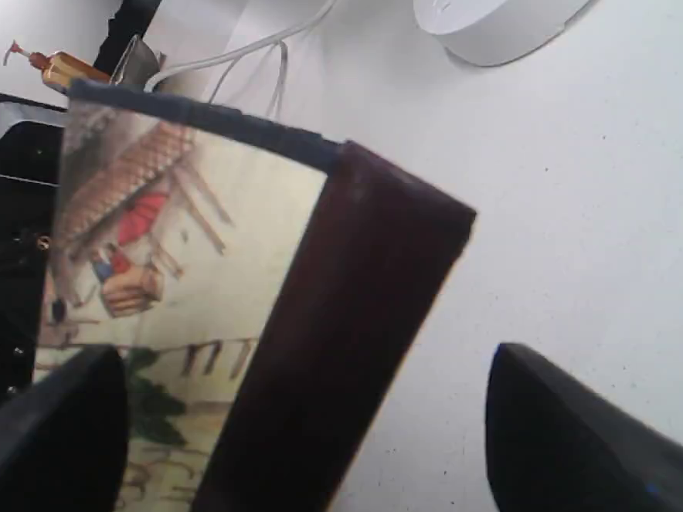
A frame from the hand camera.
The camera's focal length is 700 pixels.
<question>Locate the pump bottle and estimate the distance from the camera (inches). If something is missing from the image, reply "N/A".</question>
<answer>60,66, 61.1 in</answer>
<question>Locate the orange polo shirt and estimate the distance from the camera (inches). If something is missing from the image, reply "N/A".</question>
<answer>N/A</answer>
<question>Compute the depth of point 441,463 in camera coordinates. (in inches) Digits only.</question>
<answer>11.1</answer>
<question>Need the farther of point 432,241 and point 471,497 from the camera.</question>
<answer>point 471,497</answer>
